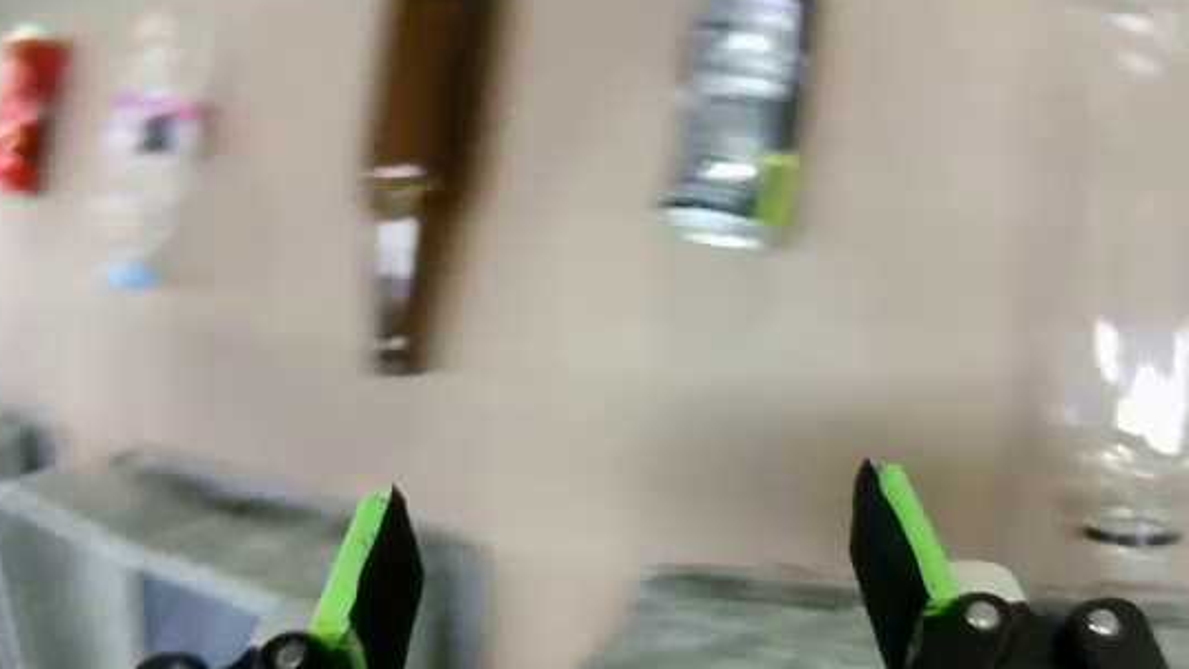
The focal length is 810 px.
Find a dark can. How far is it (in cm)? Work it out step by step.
Position in the image: (738, 103)
Opposite edges: (677, 96), (805, 111)
Size in pixels = √((805 - 677)² + (111 - 96)²) = 129 px
Real size ≈ 5.1 cm
Depth = focal length · real size / size in pixels = 810 · 5.1 / 129 = 32.0 cm
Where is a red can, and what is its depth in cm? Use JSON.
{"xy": [21, 109], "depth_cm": 48.5}
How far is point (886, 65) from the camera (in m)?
0.327
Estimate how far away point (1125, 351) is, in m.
0.287
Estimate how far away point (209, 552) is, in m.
0.325
